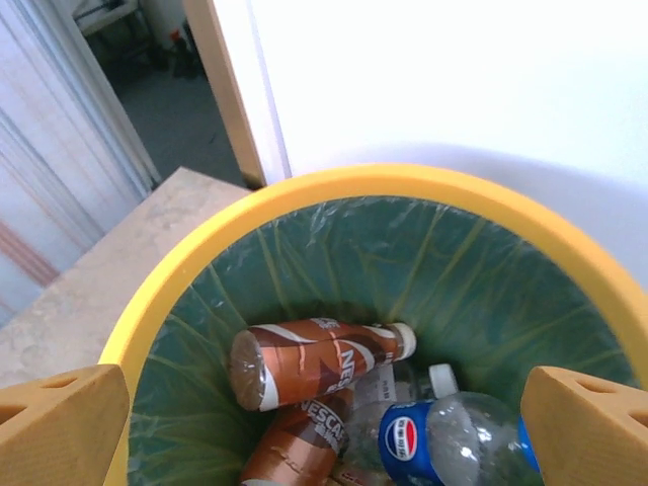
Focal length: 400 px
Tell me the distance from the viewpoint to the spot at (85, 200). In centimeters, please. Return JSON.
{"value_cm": 71.1}
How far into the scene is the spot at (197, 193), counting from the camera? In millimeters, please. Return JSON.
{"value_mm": 738}
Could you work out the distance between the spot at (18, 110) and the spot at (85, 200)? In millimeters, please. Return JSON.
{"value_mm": 181}
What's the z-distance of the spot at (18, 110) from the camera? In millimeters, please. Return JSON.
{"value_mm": 574}
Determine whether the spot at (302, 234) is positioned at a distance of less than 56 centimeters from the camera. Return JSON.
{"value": true}
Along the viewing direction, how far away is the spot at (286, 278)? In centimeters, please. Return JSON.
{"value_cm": 30.2}
